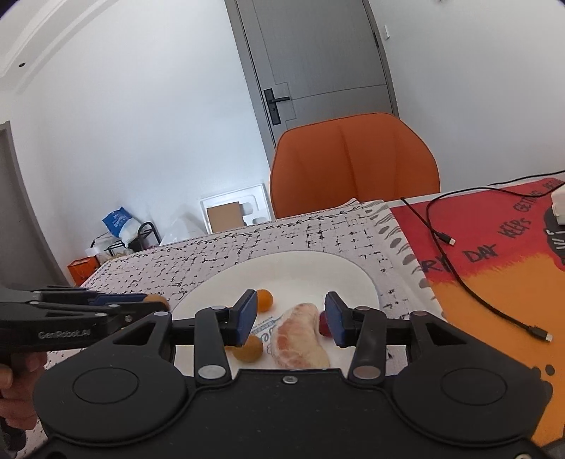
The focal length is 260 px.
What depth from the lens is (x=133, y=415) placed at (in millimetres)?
36

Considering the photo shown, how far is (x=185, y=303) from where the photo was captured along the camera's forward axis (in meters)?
0.267

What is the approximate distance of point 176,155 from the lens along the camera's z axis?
1667 mm

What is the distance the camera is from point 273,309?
27.3 cm

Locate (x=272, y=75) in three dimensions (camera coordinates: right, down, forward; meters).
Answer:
(-0.111, -0.975, 1.420)

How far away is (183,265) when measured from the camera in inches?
16.90

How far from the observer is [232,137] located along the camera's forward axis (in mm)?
1608

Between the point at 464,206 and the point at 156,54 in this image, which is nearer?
the point at 464,206

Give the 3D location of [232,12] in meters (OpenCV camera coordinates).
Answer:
(-0.371, -1.417, 1.218)

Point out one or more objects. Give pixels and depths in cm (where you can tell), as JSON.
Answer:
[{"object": "plate", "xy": [317, 263], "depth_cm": 28.4}, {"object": "cable plug", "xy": [540, 334]}, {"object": "red mat", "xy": [494, 268], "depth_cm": 23.8}, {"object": "peeled citrus segment", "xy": [300, 340], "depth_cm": 20.5}]

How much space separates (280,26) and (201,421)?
181.2 centimetres

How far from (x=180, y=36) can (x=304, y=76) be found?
3.013ft

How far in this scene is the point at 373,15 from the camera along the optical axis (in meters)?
1.179

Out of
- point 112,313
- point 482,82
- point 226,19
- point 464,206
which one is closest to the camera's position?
point 112,313

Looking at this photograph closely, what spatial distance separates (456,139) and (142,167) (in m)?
1.975

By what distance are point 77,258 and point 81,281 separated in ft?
0.815

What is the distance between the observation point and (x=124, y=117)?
1535 millimetres

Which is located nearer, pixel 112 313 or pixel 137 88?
pixel 112 313
